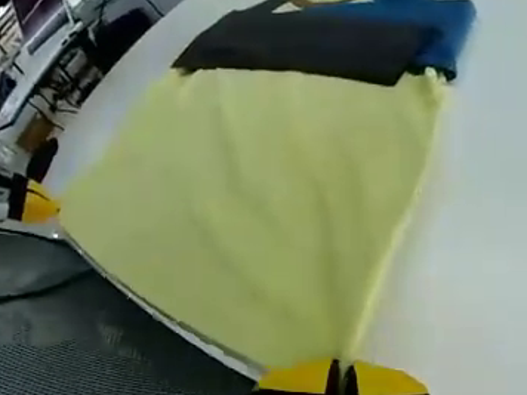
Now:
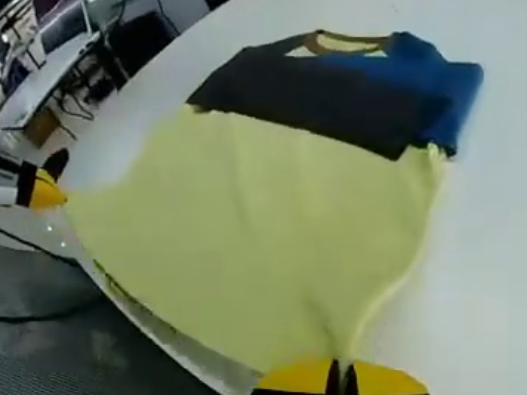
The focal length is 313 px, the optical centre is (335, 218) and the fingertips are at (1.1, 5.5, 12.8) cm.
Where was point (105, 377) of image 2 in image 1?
[92, 357]
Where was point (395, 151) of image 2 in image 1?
[392, 78]
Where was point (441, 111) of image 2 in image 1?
[435, 39]
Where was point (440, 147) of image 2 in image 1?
[439, 70]
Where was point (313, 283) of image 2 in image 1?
[308, 227]
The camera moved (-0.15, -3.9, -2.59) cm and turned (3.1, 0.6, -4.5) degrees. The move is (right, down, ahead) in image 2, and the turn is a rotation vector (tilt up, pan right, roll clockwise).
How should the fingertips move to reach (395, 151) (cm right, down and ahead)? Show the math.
Same point in image 1: (392, 78)
Lens distortion: too large to triangulate
Depth by eye ≈ 27.0 cm
Right of the camera ≈ 5.3 cm
Down from the camera ≈ -5.9 cm
Offset = (right, down, depth) - fingertips = (5.3, -5.9, 27.0) - (1.1, 5.5, 12.8) = (4.2, -11.4, 14.2) cm
Between the fingers? no
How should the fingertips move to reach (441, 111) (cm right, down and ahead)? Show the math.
Same point in image 1: (435, 39)
Lens distortion: too large to triangulate
Depth by eye ≈ 27.7 cm
Right of the camera ≈ 10.2 cm
Down from the camera ≈ -10.3 cm
Offset = (right, down, depth) - fingertips = (10.2, -10.3, 27.7) - (1.1, 5.5, 12.8) = (9.1, -15.8, 14.9) cm
Between the fingers? no
